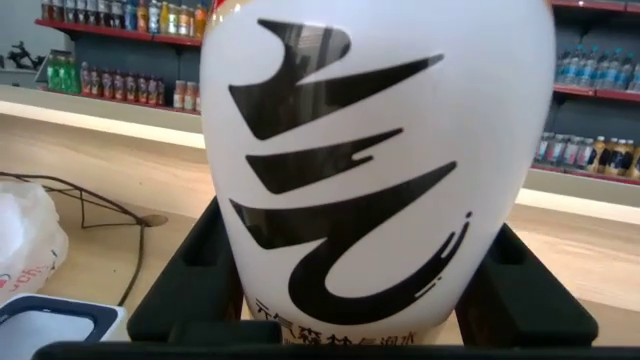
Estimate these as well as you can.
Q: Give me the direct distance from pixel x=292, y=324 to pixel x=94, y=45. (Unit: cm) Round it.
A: About 248cm.
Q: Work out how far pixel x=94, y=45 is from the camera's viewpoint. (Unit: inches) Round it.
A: About 77in.
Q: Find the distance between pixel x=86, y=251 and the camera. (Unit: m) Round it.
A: About 0.42m.
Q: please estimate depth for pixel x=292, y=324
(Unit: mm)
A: About 77mm.
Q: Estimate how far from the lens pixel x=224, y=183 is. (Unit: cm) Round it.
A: About 7cm.
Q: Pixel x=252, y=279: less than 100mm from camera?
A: Yes.
